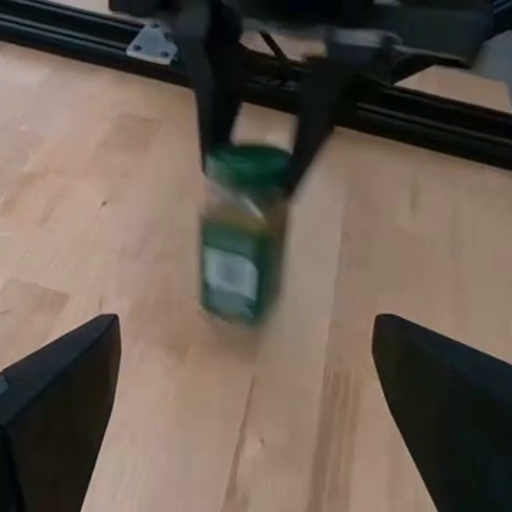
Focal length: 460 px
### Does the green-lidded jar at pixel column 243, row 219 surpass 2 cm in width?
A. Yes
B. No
A. Yes

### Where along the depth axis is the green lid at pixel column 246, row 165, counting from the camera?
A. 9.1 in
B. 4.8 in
A. 9.1 in

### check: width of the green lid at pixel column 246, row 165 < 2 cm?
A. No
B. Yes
A. No

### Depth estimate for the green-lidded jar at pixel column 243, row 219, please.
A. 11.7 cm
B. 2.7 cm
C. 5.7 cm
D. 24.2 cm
D. 24.2 cm

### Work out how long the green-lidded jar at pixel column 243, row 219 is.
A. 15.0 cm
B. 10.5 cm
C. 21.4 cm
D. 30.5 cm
B. 10.5 cm

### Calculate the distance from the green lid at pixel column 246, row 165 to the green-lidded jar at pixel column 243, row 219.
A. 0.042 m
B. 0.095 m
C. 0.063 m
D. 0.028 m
D. 0.028 m

